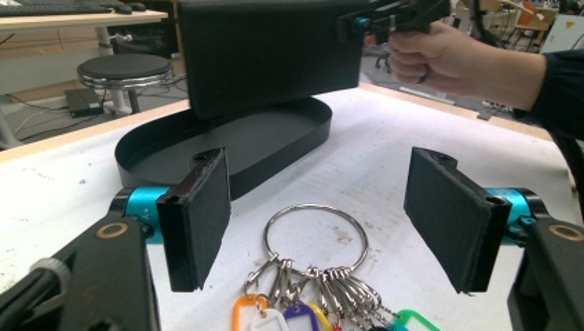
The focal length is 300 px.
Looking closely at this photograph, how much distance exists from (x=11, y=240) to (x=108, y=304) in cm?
26.6

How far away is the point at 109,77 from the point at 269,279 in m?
1.024

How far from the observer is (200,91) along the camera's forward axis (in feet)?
0.866

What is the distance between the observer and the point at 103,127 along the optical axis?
17.39 inches

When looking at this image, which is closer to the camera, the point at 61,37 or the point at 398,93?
the point at 398,93

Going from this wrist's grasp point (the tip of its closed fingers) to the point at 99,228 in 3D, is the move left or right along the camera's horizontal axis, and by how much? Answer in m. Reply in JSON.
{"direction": "left", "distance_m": 0.054}

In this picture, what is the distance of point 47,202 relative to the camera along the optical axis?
0.271m

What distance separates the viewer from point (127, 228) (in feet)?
0.222

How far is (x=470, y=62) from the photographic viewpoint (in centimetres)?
34.7

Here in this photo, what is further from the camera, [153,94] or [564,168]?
[153,94]

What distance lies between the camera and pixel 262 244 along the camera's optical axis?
0.806 feet

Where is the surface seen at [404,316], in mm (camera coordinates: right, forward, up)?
(73, 195, -99)

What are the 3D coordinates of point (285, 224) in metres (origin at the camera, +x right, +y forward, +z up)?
(-0.006, 0.268, -0.053)

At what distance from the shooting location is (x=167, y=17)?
1505mm

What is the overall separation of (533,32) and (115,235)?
454.2 centimetres

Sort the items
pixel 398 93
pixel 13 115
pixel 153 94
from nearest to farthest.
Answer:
pixel 398 93 → pixel 13 115 → pixel 153 94

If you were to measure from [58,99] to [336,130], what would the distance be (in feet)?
7.718

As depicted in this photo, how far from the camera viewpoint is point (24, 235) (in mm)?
237

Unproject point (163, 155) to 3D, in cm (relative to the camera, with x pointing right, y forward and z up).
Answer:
(-15.2, 35.1, 1.2)

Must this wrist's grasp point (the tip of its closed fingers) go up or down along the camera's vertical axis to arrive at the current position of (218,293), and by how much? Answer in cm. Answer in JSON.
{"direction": "down", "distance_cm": 8.0}

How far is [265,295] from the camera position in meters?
0.200

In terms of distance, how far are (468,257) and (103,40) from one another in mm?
2019

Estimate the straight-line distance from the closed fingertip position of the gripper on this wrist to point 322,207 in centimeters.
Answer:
18.0

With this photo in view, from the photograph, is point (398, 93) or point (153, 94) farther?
point (153, 94)

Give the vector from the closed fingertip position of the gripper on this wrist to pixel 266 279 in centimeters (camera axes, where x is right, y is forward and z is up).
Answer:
(-2.8, 10.4, -7.5)

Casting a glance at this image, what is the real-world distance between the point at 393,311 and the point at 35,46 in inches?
74.92

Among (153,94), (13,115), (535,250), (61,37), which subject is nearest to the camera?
(535,250)
